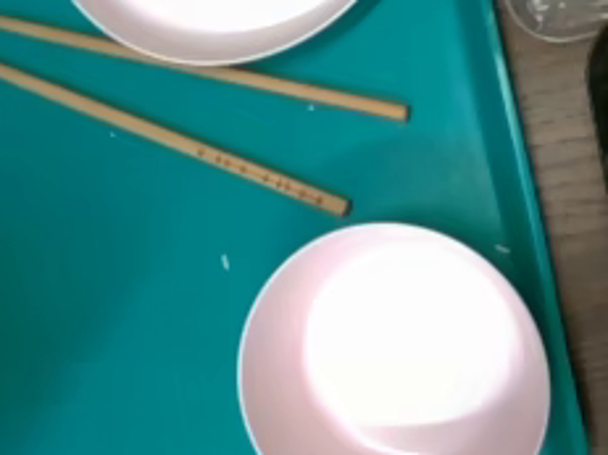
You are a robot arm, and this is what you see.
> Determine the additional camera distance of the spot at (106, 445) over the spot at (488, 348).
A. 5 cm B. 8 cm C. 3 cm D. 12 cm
B
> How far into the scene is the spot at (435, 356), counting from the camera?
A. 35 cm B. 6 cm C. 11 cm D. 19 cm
A
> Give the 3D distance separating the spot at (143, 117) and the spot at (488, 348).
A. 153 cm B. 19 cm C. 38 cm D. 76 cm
B
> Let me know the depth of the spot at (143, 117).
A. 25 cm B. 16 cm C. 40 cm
C
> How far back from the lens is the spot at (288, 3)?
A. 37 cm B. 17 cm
A
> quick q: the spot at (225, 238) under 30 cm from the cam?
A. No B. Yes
A
